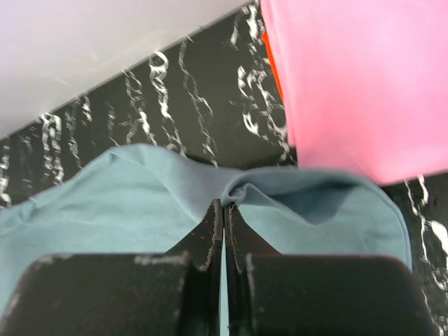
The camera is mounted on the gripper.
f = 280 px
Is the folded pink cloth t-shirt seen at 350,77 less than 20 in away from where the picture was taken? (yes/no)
yes

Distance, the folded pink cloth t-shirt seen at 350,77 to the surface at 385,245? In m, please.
approximately 0.141 m

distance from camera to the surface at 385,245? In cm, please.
approximately 22.6 cm

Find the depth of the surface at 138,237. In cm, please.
approximately 33.5 cm

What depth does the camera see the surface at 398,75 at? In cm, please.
approximately 20.6 cm

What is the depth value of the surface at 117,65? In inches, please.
approximately 14.2 in

